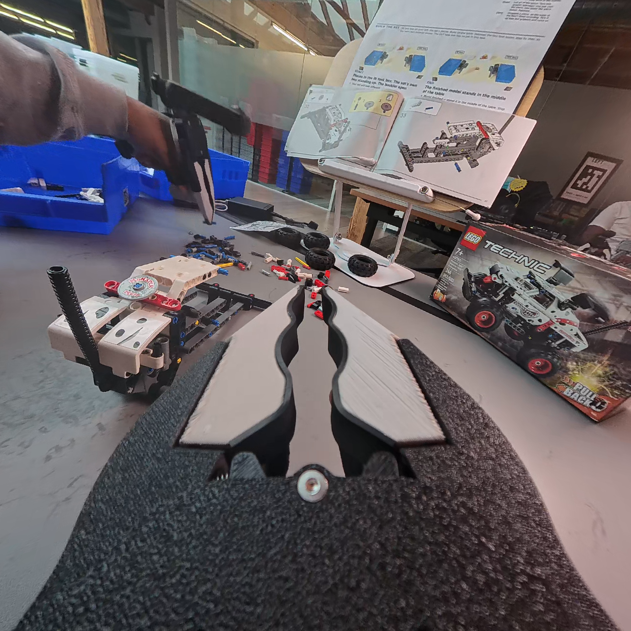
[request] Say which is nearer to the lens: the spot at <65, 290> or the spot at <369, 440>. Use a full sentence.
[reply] Comparing how far the spot at <65, 290> and the spot at <369, 440> are from the camera, the nearer is the spot at <369, 440>.
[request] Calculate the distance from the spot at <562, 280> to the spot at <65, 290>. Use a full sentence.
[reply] The 3D distance between the spot at <562, 280> and the spot at <65, 290> comes to 17.4 inches.
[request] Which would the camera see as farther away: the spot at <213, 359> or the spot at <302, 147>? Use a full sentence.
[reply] Of the spot at <213, 359> and the spot at <302, 147>, the one farther from the camera is the spot at <302, 147>.
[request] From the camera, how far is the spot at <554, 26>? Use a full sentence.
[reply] From the viewpoint of this photo, the spot at <554, 26> is 14.2 inches away.
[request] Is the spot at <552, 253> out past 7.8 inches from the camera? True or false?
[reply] true
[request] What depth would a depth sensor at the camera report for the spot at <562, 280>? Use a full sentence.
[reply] The camera sees the spot at <562, 280> at a depth of 12.0 inches.
